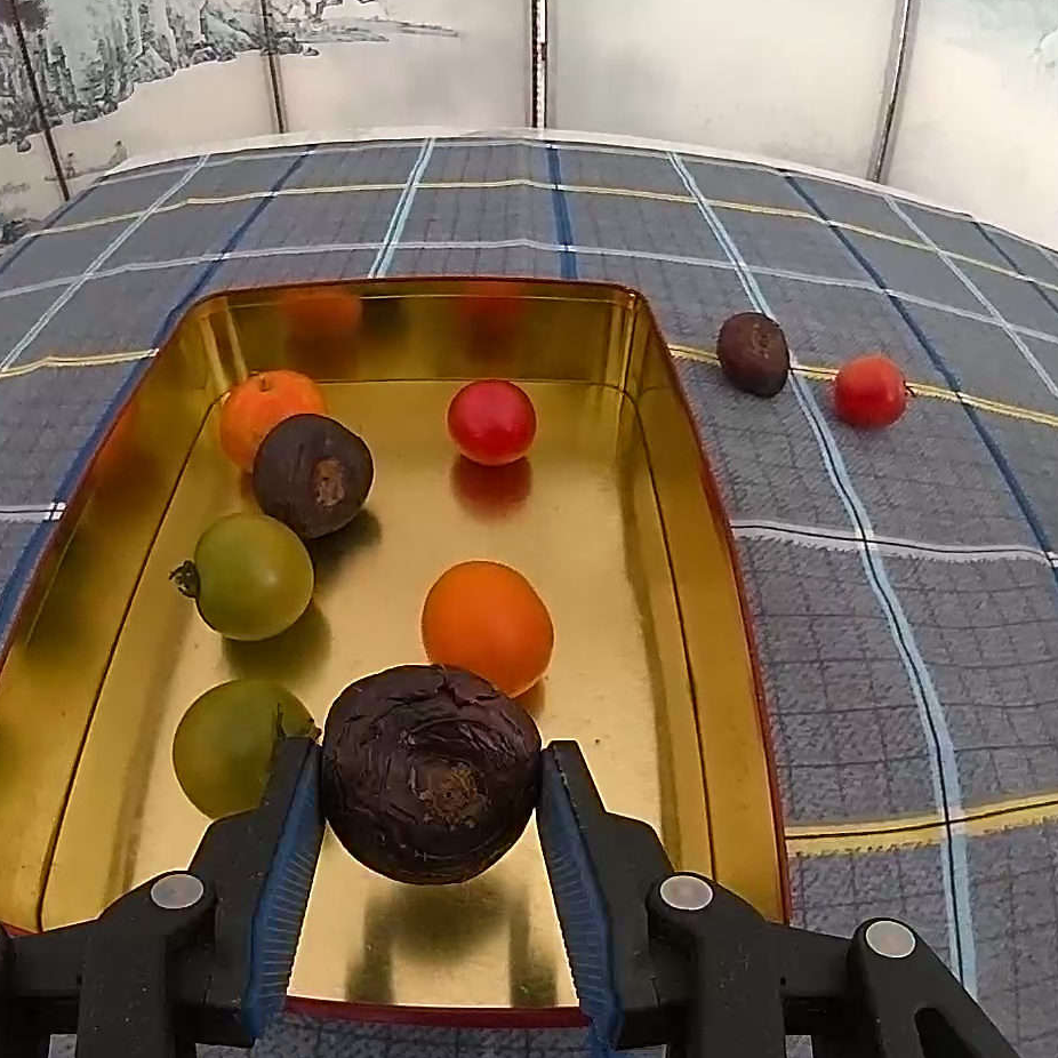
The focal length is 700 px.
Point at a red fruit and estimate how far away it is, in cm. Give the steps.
Pixel: (490, 411)
Edge pixels: (448, 422), (536, 422)
Span in the image = 536 - 448 = 88 px
Real span ≈ 3.0 cm
Distance = focal length * real span / span in the image = 700 * 3.0 / 88 = 23.9 cm
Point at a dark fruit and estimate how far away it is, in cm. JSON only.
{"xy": [426, 752], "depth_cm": 10.6}
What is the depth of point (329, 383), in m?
0.28
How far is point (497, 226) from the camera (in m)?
0.39
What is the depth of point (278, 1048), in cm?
13.4
